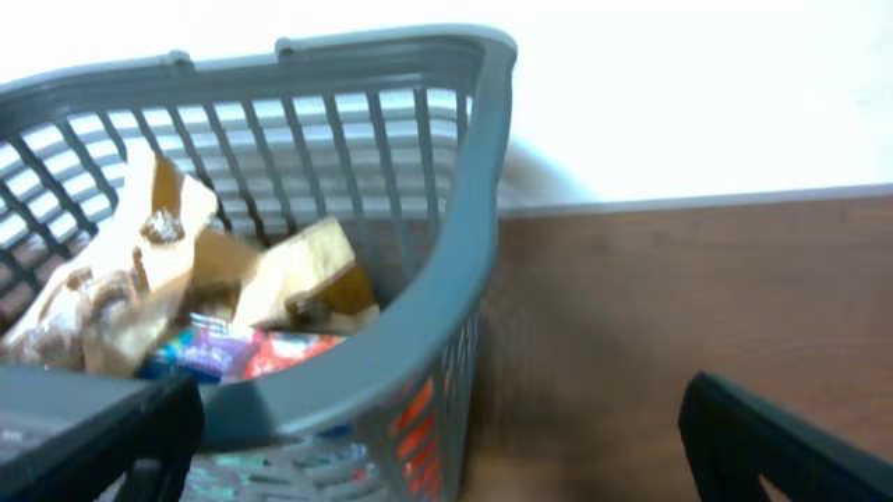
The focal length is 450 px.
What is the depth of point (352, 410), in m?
0.124
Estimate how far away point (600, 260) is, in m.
0.519
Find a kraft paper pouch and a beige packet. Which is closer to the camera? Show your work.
Kraft paper pouch: at (91, 326), depth ≈ 32.8 cm
Beige packet: at (304, 292), depth ≈ 36.3 cm
Compare the depths: 32.8 < 36.3
Closer to the camera: kraft paper pouch
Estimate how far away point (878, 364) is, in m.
0.375
